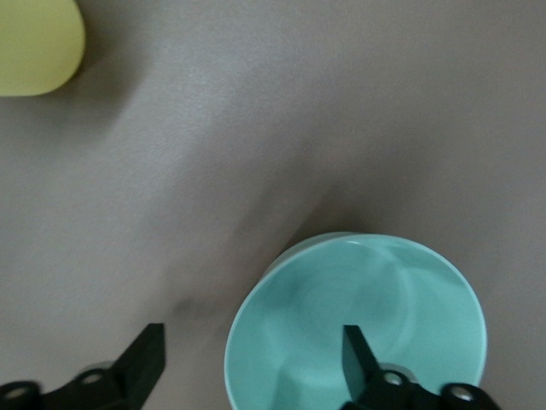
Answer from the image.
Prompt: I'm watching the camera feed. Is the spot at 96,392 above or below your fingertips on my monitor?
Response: below

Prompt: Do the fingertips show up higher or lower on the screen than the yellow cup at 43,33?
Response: lower

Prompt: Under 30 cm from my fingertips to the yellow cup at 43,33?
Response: yep

